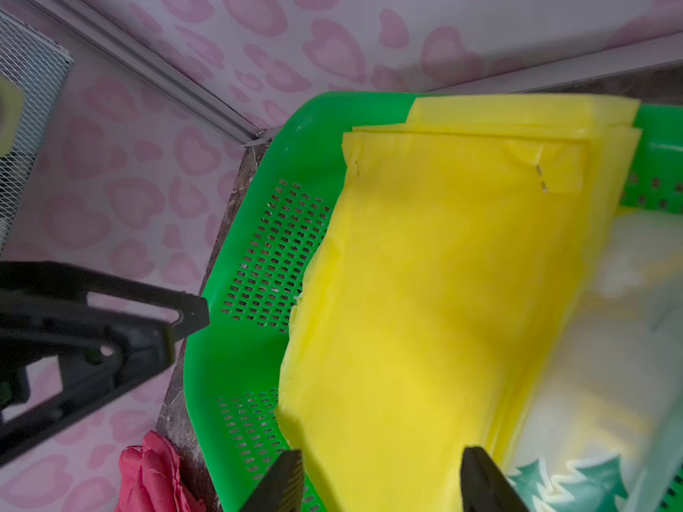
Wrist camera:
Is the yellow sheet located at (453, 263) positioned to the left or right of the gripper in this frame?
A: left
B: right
B
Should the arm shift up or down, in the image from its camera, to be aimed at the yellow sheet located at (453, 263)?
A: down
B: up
B
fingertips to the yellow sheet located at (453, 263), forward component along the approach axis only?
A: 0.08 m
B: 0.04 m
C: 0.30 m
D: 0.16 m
A
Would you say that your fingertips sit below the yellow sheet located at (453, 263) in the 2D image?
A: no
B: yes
B
